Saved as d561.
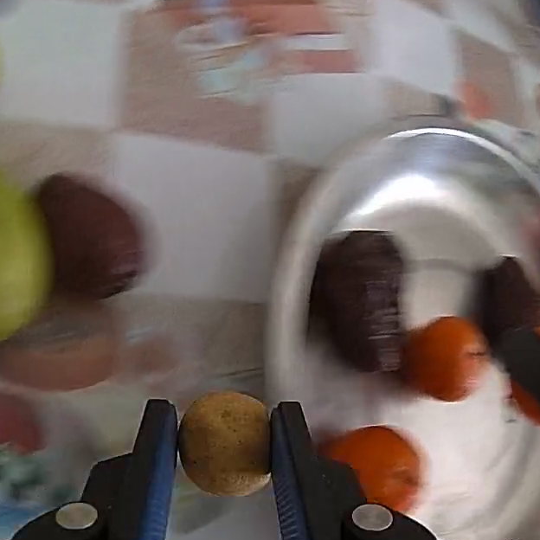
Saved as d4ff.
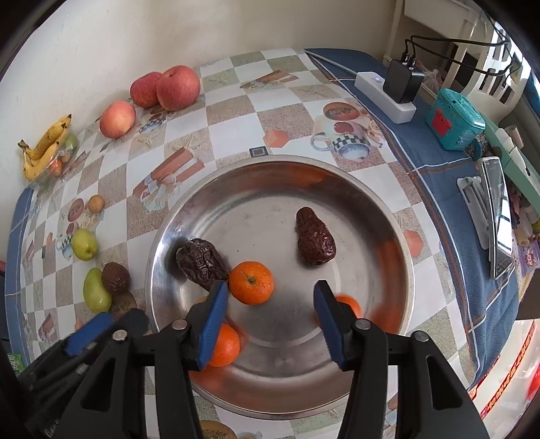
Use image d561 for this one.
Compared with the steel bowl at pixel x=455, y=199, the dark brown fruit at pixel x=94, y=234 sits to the left in the photo.
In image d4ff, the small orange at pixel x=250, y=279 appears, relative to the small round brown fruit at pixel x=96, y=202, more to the right.
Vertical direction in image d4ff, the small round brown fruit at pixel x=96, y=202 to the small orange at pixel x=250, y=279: down.
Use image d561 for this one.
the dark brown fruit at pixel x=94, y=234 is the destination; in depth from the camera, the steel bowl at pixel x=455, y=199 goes closer
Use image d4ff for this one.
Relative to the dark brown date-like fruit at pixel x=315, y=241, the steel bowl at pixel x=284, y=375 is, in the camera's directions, 1 inch left, 5 inches down and 0 inches back.
